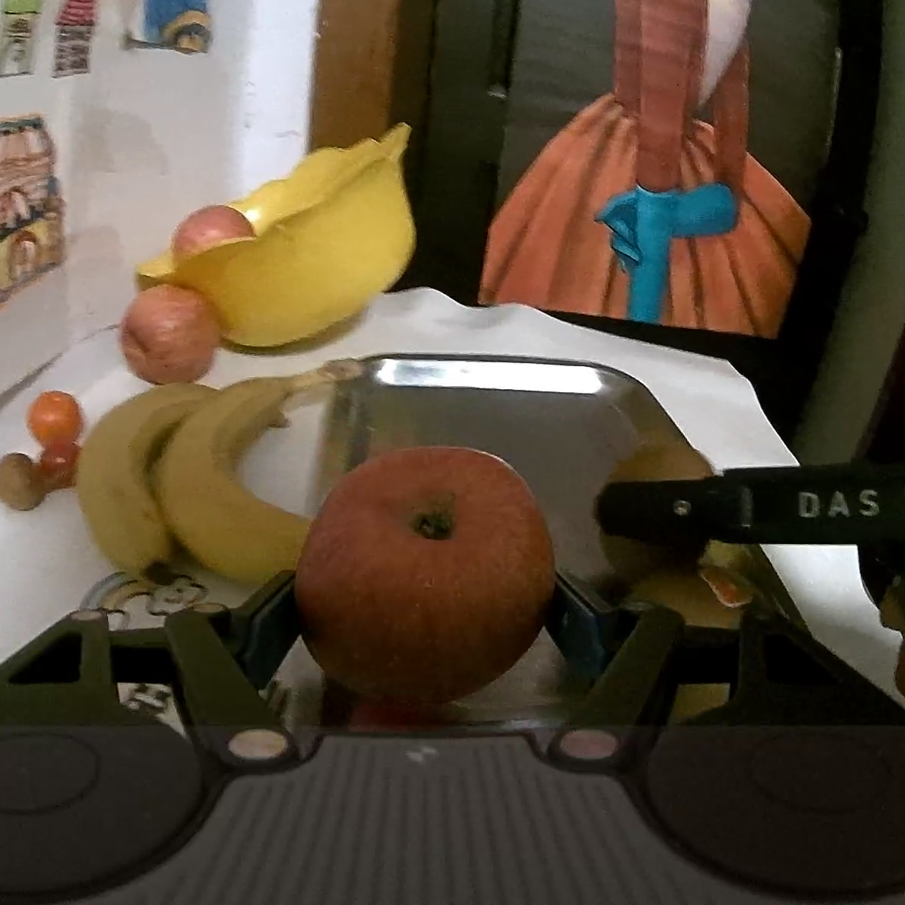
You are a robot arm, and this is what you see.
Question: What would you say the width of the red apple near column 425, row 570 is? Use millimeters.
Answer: 62

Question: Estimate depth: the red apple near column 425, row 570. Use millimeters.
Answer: 122

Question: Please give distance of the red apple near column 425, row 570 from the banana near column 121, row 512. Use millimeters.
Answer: 142

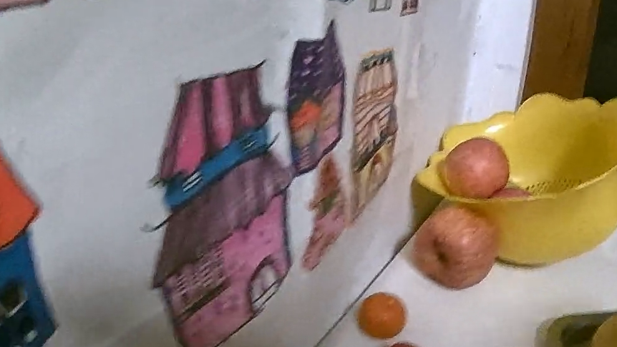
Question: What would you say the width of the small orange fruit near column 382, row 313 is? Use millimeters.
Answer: 33

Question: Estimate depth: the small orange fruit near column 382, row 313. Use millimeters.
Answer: 308

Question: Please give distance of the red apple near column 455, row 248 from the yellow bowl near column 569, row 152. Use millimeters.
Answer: 216

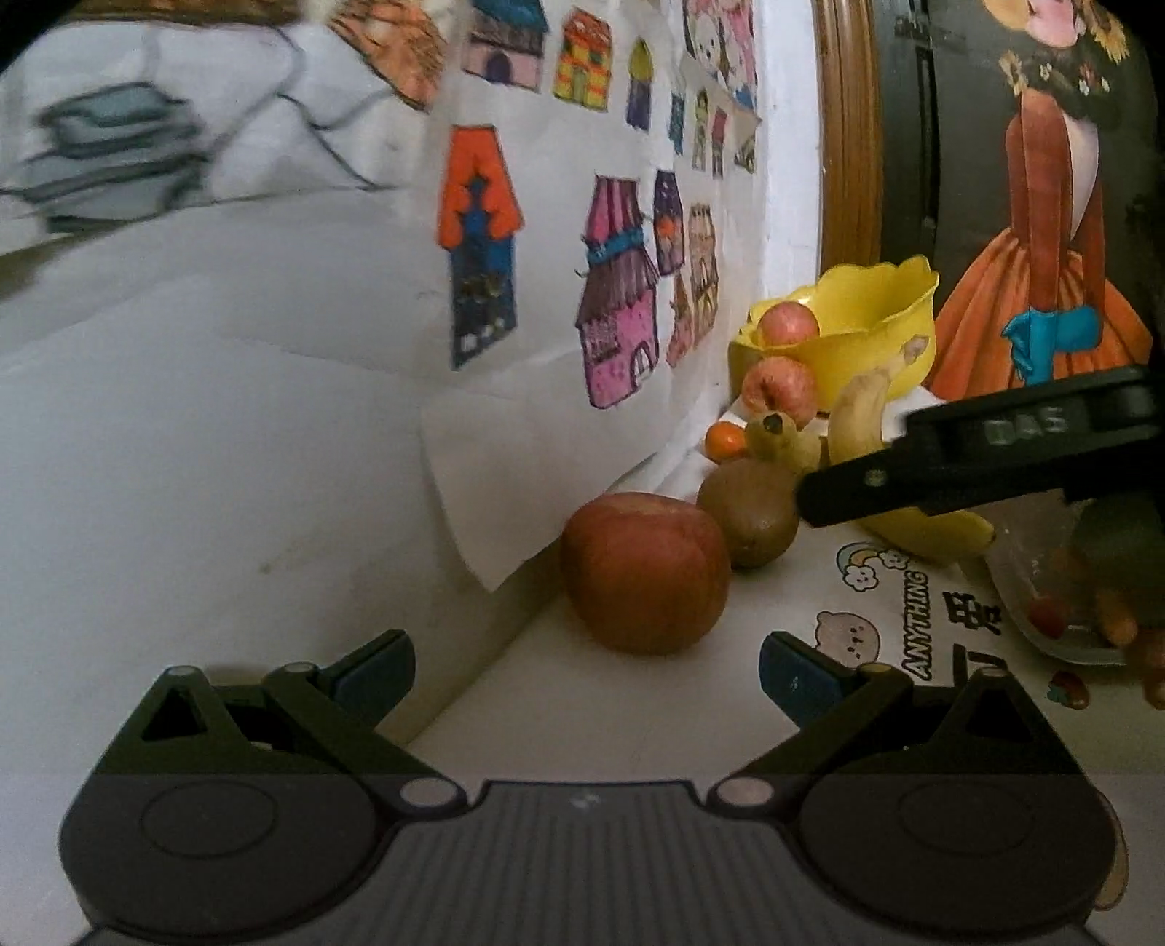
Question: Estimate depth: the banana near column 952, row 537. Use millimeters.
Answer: 251

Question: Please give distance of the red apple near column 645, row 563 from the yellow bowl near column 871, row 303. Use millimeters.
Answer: 490

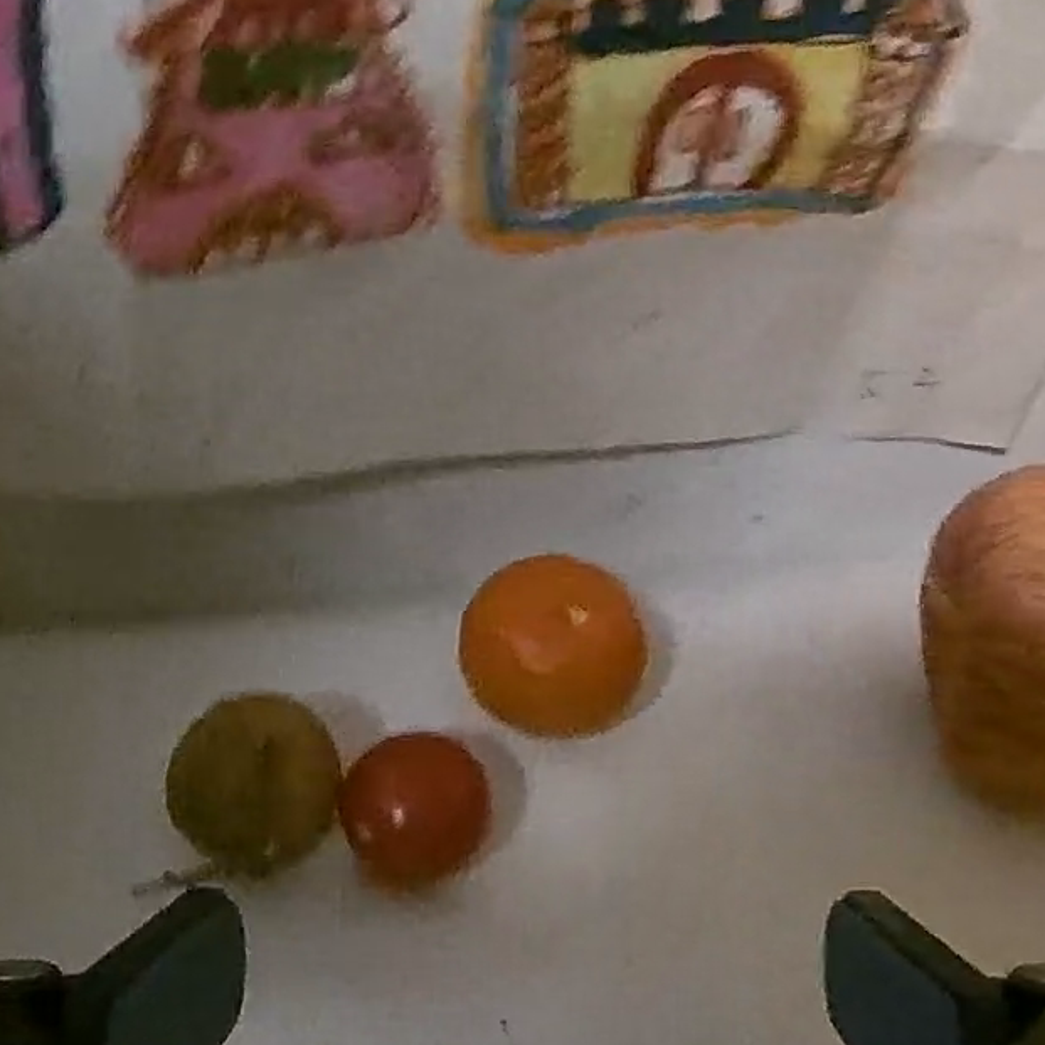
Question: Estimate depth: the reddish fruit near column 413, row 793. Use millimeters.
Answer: 200

